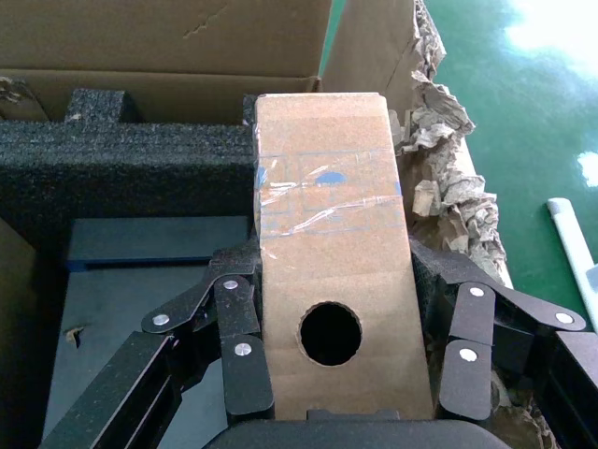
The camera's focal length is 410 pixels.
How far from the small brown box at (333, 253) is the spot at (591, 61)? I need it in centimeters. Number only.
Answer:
198.9
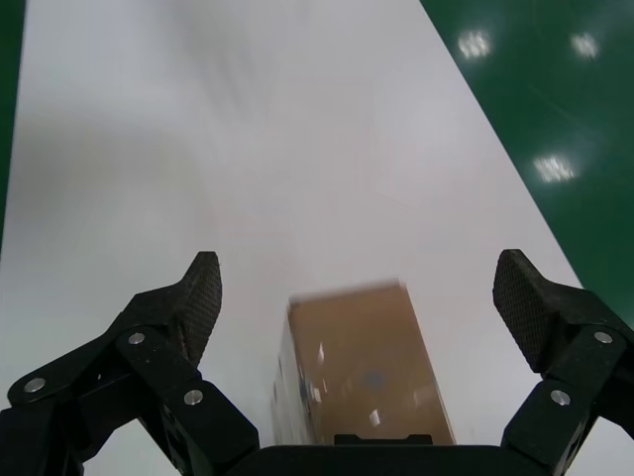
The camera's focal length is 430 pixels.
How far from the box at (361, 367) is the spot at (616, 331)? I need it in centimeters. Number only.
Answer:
8.0
